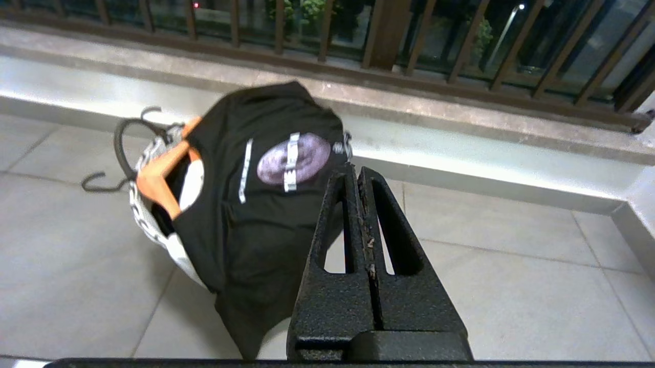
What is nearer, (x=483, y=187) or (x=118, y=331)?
(x=118, y=331)

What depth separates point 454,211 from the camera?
104.9 cm

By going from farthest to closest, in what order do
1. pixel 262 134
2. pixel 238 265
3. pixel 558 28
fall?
1. pixel 558 28
2. pixel 262 134
3. pixel 238 265

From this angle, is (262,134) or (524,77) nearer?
(262,134)

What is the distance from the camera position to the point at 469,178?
107.6 cm

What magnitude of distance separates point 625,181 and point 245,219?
117.0 cm

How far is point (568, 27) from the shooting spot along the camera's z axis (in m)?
0.84

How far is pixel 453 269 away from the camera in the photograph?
2.961 feet

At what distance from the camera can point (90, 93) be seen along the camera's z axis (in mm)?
1029

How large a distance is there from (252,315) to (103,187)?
717 mm

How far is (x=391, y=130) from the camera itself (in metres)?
1.00

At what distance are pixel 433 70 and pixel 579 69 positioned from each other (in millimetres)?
392

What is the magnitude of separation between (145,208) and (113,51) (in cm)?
66.0

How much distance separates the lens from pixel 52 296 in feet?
2.40

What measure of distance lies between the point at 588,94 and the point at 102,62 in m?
1.35

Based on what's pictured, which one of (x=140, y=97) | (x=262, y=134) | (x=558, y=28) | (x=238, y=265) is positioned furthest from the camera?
(x=140, y=97)

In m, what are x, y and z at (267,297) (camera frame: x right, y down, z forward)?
(-0.098, 0.180, 0.518)

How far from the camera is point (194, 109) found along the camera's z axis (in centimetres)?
102.6

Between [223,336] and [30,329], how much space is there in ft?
1.28

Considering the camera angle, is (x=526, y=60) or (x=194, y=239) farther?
(x=526, y=60)

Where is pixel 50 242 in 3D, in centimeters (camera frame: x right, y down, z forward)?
(-69.6, 15.0, 82.1)

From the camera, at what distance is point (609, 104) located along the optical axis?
0.98m

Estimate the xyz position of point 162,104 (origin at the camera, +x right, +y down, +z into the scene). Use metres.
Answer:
(-0.518, -0.242, 1.028)
